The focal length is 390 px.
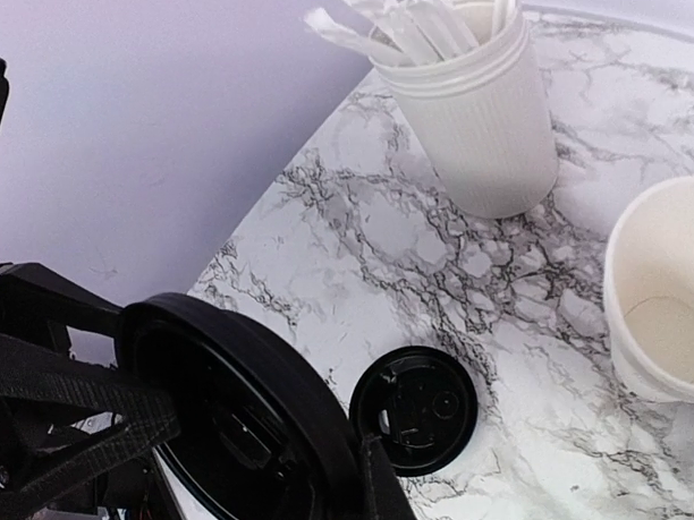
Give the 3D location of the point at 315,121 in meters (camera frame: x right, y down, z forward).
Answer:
(-0.044, -0.200, 0.541)

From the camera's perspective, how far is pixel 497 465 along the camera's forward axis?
0.22 m

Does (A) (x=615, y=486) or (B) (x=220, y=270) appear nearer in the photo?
(A) (x=615, y=486)

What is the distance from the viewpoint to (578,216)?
0.860ft

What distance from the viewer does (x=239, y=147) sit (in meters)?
0.49

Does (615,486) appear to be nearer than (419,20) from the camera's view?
No

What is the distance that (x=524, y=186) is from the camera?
0.876 feet

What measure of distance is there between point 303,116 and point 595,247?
0.42 m

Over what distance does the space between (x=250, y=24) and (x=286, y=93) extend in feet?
0.36

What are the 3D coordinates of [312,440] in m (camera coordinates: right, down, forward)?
(-0.006, 0.034, 0.069)

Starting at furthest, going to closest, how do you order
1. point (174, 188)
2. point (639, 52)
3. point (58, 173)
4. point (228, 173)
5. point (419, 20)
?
point (228, 173) > point (174, 188) > point (58, 173) > point (639, 52) > point (419, 20)

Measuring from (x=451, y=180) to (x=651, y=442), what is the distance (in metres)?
0.23

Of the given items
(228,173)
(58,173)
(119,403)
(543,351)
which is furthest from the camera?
(228,173)

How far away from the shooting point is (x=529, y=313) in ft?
0.83

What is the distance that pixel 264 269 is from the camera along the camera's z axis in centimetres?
41.8

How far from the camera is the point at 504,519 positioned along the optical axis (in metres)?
0.20

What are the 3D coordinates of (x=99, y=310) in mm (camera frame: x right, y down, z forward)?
(-81, 17, 110)

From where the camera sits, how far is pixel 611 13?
0.33m

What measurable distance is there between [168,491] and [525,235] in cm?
42.6

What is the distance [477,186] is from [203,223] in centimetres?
37.3

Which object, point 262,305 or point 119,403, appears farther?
point 262,305

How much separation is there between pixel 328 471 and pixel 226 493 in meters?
0.07

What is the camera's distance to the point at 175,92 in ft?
1.35
